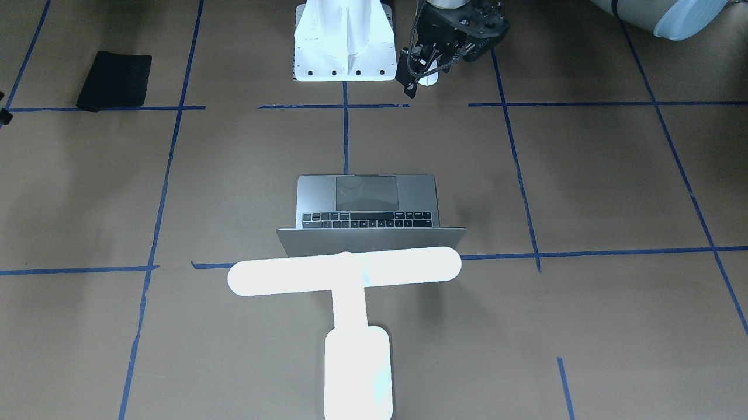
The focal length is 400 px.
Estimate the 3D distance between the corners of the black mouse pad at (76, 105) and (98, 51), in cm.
16.3
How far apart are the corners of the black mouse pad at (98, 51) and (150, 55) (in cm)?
12.4
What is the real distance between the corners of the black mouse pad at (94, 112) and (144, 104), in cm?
11.6
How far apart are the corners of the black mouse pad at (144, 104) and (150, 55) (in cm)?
14.8
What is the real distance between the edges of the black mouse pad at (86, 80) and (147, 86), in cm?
13.4
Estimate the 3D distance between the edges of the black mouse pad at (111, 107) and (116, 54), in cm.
15.8
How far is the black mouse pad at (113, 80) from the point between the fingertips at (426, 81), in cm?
79.5
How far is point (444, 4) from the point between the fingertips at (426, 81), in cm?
17.9
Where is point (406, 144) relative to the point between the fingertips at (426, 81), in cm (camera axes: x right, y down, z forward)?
-1.7, 6.8, 24.8
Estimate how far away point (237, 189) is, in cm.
89.1
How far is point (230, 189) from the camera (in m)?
0.889
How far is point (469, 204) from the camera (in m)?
0.904
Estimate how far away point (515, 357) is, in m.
0.772
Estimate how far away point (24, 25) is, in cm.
106.2
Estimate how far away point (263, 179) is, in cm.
90.7
